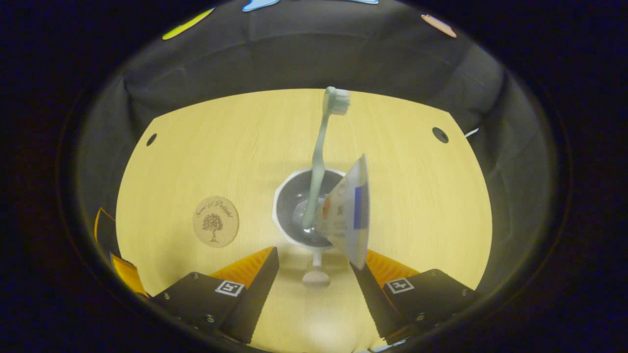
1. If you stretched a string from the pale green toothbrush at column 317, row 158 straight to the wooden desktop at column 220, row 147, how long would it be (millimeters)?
248 mm
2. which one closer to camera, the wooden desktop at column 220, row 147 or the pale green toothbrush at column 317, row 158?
The pale green toothbrush
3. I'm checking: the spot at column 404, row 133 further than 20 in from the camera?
Nope
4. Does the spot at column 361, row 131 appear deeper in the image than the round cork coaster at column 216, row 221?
Yep
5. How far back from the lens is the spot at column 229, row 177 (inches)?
9.4 in
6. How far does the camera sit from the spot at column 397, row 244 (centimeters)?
19.4 cm
